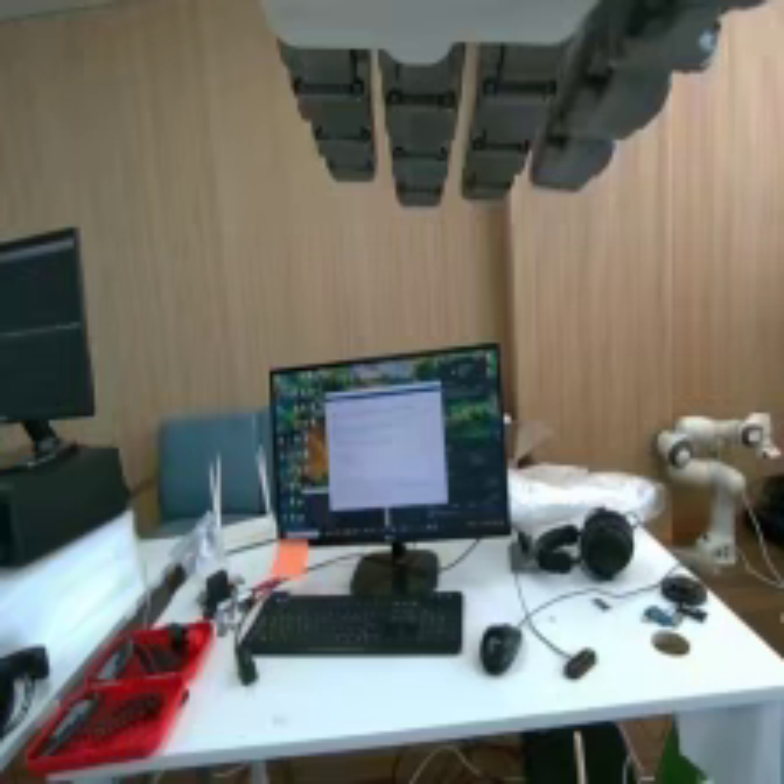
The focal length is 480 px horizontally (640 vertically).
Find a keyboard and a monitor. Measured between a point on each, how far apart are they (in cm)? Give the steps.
Keyboard: at (358, 621), depth ≈ 98.2 cm
Monitor: at (390, 446), depth ≈ 109.9 cm
Difference in the image plane ≈ 26.8 cm
Depth difference = 109.9 − 98.2 = 11.7 cm
Straight-line distance = √(difference in the image plane² + depth difference²) = √(26.8² + 11.7²) = 29.2 cm
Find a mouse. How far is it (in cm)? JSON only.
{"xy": [502, 649], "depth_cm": 83.2}
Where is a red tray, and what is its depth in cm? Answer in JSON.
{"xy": [120, 719], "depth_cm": 81.1}
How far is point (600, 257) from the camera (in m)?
2.480
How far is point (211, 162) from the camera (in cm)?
262.0
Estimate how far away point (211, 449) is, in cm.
271.9
